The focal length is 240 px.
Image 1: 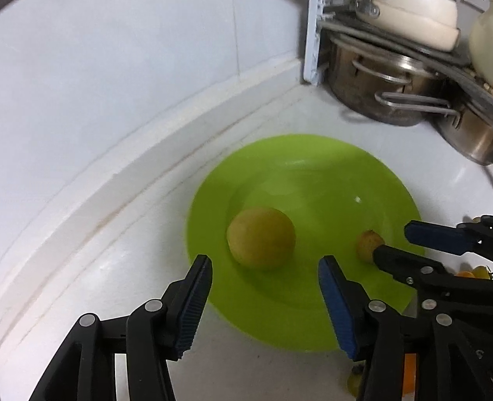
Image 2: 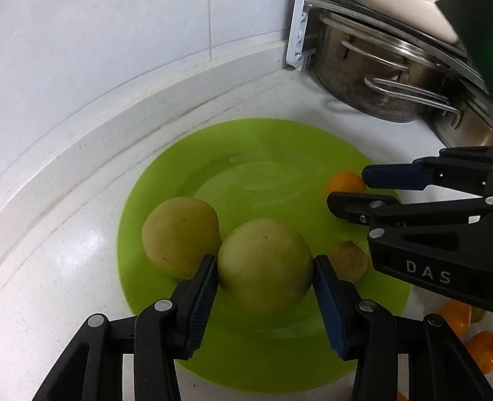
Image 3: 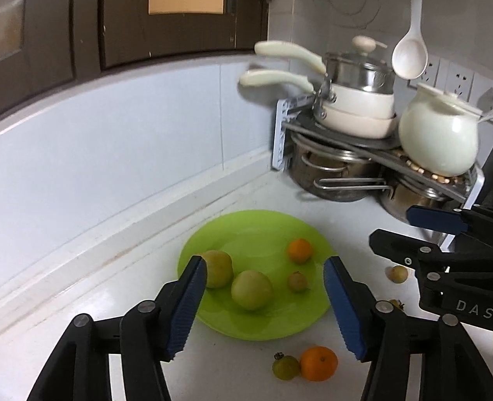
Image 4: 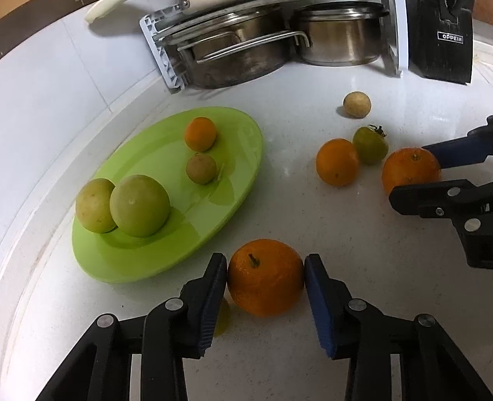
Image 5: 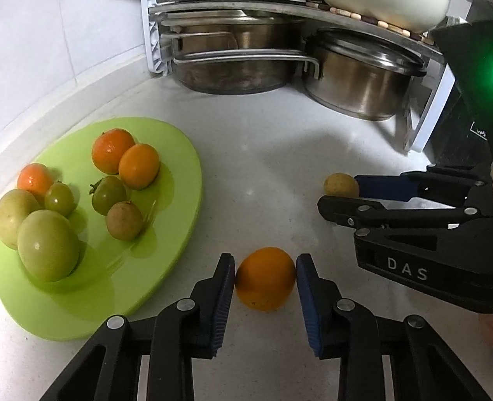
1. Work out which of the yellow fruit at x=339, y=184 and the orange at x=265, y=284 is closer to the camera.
The orange.
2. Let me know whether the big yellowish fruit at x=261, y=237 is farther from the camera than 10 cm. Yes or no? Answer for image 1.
Yes.
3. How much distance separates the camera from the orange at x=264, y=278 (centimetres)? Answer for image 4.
Roughly 10.3 cm.
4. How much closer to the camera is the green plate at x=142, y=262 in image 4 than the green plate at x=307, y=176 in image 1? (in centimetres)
9.4 cm.
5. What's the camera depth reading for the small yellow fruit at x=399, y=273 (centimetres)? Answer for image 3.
Roughly 28.7 cm.
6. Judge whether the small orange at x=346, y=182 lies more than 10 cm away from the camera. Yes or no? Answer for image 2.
Yes.
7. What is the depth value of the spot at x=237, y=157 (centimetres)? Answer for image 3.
Roughly 48.0 cm.
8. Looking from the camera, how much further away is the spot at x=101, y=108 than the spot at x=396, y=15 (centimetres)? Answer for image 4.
Roughly 14.3 cm.
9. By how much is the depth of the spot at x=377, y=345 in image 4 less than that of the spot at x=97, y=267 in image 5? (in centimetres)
8.7 cm.
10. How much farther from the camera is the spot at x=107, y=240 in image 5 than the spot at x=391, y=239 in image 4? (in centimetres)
2.5 cm.
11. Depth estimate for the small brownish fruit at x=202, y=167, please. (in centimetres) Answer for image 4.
Roughly 19.2 cm.
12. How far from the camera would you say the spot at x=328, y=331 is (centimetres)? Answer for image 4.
Roughly 6.7 cm.
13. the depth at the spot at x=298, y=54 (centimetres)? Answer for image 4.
Roughly 34.6 cm.
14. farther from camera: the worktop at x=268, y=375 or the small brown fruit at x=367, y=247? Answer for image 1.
The small brown fruit.
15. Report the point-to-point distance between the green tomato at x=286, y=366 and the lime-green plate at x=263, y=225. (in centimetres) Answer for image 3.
Roughly 23.1 cm.
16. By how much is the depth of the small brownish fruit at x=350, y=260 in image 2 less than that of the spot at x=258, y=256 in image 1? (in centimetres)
3.0 cm.
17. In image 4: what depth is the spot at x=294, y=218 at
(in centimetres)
Roughly 16.2 cm.
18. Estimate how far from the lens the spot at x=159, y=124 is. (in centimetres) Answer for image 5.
Roughly 21.6 cm.
